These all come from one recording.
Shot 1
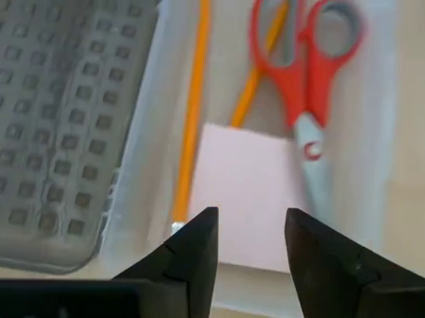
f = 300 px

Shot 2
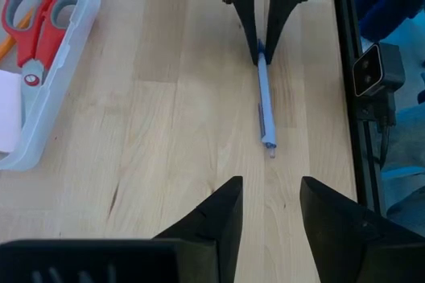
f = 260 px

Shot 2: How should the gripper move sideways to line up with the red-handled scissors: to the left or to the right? left
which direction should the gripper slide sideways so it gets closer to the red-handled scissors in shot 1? right
